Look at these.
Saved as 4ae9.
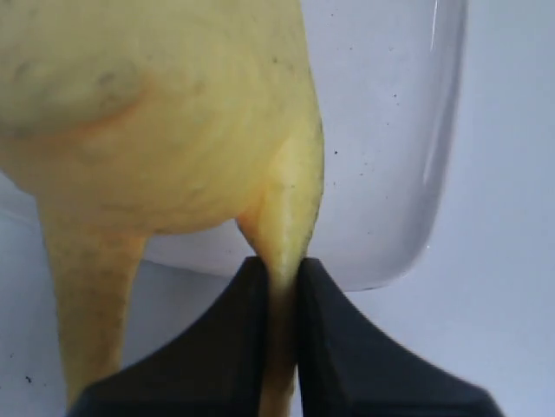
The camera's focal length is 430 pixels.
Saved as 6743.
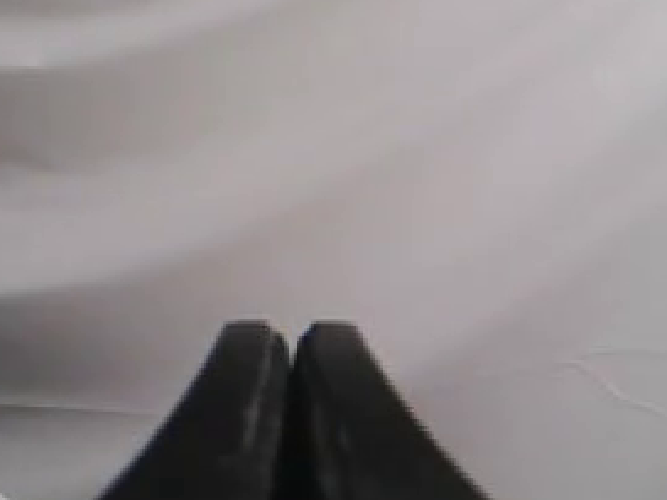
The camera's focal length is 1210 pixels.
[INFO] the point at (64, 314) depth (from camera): 40.6 inches
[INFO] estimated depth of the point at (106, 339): 40.4 inches
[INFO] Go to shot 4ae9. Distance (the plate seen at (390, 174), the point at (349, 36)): 3.2 inches
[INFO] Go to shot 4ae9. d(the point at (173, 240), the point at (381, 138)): 4.6 inches
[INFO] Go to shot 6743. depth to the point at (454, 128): 37.5 inches
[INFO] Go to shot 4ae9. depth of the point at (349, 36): 9.4 inches
